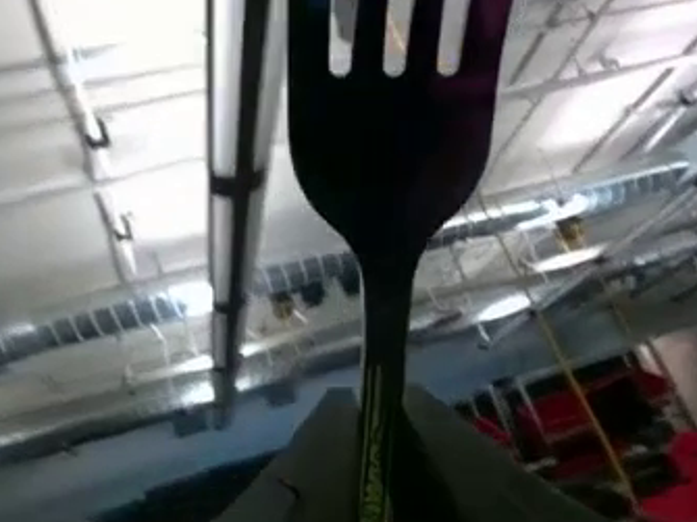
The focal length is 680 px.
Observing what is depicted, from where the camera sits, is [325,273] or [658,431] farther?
[325,273]

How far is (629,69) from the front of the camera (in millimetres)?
3810

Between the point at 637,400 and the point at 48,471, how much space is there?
3830 mm

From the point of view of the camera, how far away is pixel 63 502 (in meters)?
4.378

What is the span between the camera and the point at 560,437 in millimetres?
4138

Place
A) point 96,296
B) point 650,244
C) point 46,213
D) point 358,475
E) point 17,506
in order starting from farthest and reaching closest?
point 650,244 > point 17,506 > point 96,296 > point 46,213 > point 358,475

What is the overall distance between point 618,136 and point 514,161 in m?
0.736

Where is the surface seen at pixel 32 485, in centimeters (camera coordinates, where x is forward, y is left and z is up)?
(437.7, 217.7, -154.4)

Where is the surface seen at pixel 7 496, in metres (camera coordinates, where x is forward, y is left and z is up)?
(4.331, 2.335, -1.606)

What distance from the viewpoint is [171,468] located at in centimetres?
458.5

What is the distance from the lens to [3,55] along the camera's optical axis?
2.269 meters

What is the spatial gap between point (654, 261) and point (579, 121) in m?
1.539

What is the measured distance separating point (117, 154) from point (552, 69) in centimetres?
233.1

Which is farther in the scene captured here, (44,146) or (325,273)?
(325,273)

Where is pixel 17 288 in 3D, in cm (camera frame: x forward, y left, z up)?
(354.5, 181.6, -14.8)

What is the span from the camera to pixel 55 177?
291.4 cm

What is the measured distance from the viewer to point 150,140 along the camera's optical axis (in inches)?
113.73

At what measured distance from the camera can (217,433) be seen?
15.538 feet

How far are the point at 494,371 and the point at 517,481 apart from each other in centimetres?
507.7

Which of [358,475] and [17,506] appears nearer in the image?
[358,475]

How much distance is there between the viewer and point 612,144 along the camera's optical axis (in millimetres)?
4516

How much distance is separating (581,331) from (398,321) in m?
5.429

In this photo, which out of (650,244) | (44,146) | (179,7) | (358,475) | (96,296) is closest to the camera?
(358,475)
